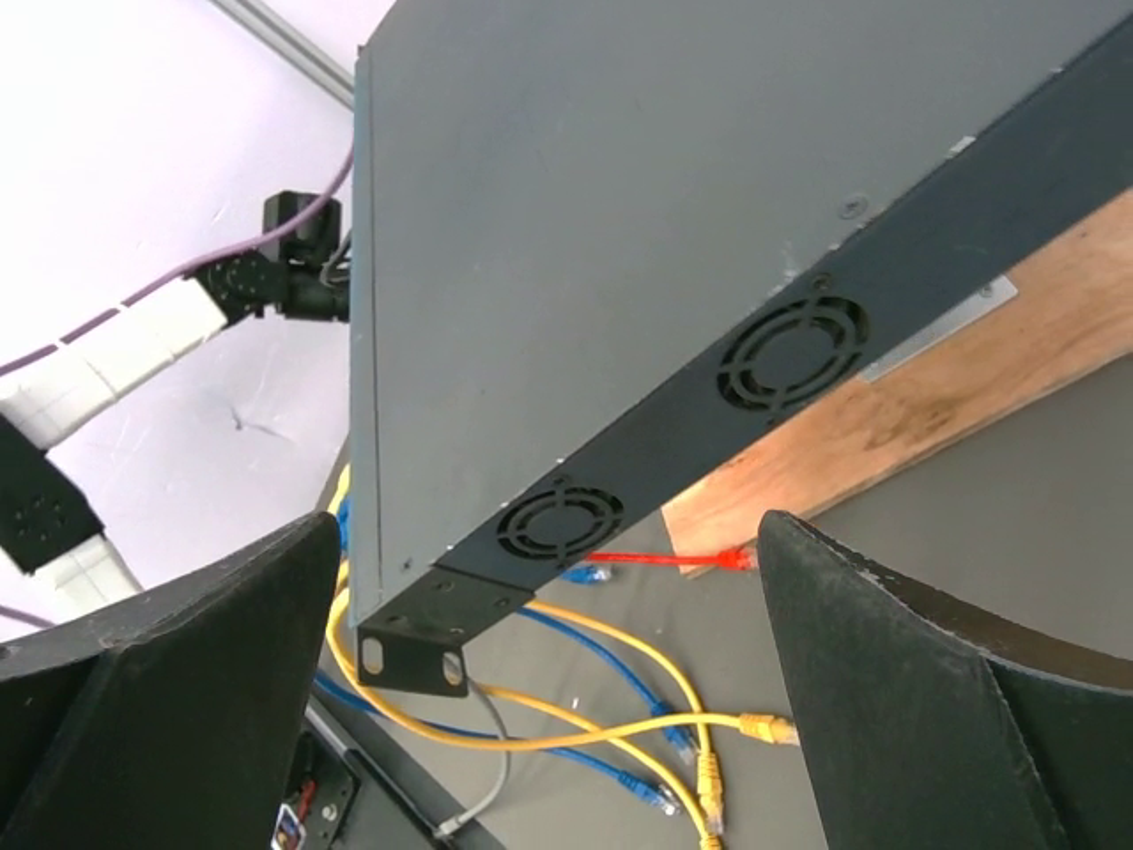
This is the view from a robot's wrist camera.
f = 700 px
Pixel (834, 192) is 31.1 cm above the table.
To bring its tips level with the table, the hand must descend 32.2 cm.
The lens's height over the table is 42.4 cm.
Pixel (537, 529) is 28.9 cm above the table.
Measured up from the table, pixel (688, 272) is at 30.9 cm.
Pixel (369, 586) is 30.1 cm above the table.
